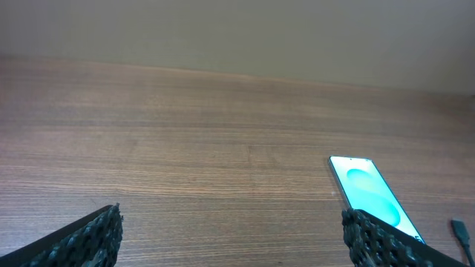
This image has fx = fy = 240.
lens-to-phone distance - 31.9 cm
fingertip-to-phone lateral offset - right 17.1 cm
